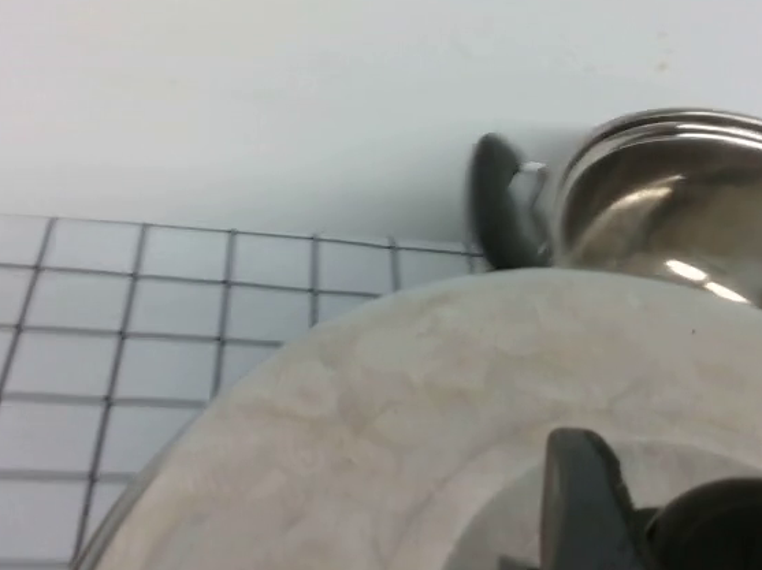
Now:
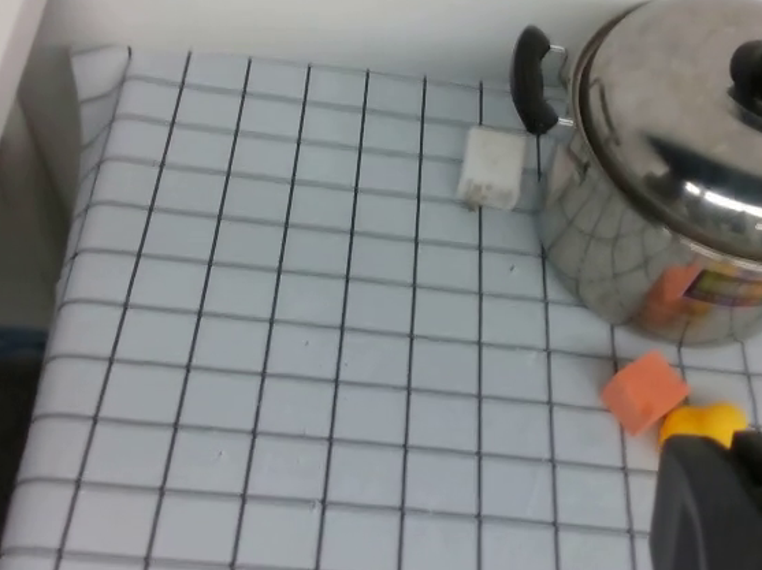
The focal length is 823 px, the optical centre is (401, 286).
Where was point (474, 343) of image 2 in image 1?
out of view
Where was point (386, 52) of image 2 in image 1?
[257, 213]
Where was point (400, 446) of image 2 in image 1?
out of view
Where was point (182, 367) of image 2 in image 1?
out of view
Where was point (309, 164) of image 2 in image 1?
[140, 374]
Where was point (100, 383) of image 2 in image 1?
out of view
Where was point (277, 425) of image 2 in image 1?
out of view
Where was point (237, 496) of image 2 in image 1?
out of view
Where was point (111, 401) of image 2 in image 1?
out of view
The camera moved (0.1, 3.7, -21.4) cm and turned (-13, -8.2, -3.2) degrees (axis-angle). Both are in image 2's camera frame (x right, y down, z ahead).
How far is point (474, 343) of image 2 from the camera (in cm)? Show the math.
In image 1: out of view, so can't triangulate
Depth by eye ≈ 57.2 cm
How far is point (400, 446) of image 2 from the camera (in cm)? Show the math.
In image 1: out of view, so can't triangulate
Depth by eye ≈ 52.5 cm
